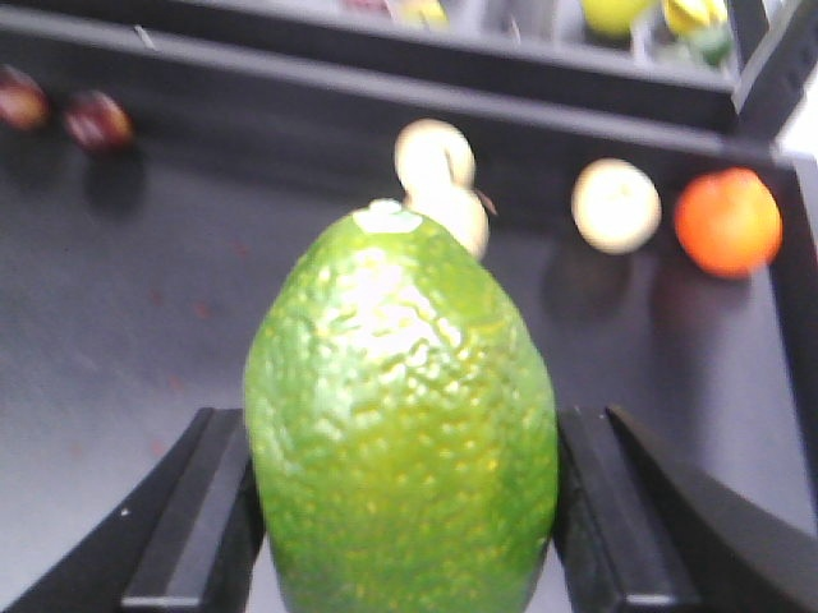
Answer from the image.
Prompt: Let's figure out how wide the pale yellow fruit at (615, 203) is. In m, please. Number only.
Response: 0.095

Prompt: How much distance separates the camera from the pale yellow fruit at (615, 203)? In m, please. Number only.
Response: 0.623

